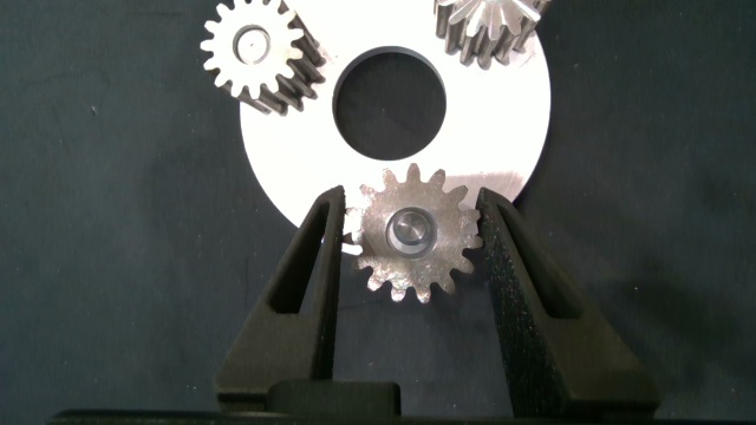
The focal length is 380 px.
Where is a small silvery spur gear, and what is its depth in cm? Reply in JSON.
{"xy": [414, 236], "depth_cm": 11.5}
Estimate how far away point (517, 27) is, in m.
0.14
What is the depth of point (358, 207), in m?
0.12
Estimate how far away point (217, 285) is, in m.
0.19
